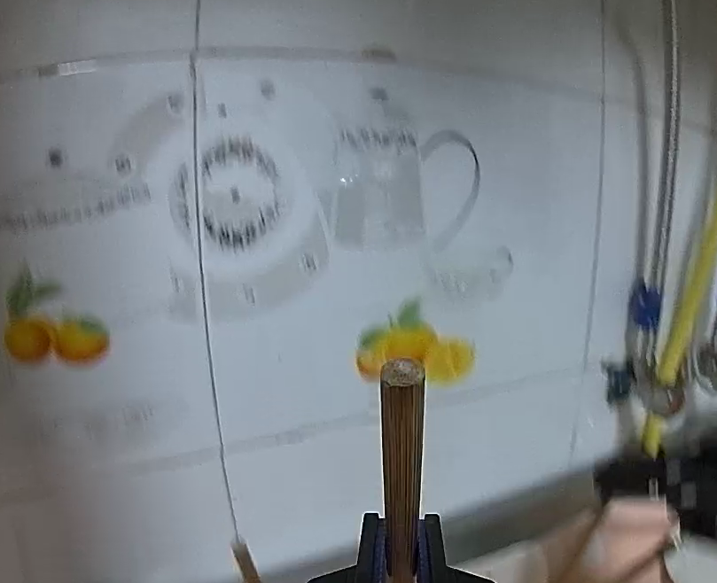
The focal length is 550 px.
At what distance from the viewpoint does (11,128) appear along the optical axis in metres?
0.251

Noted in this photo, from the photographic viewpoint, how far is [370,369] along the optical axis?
0.378 metres

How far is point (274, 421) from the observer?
354 mm

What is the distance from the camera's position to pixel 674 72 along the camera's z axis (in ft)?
1.240

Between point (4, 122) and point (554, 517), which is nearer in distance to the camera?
point (4, 122)

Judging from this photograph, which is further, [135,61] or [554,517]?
[554,517]

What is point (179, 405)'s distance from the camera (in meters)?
0.324

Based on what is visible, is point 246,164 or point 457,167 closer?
point 246,164

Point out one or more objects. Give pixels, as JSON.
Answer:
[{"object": "wooden chopstick", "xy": [401, 478]}]

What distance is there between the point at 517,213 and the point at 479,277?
0.059m

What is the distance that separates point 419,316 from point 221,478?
7.01 inches

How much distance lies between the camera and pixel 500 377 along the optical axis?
1.414ft

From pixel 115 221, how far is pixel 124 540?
0.209 m

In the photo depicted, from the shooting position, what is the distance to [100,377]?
0.299 m

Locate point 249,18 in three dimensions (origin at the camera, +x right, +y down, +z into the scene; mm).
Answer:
(-67, -166, 296)

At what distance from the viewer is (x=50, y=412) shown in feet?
0.945

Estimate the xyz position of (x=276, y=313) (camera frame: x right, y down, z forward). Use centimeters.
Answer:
(-5.2, 1.3, 34.1)

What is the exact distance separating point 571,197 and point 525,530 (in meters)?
0.299
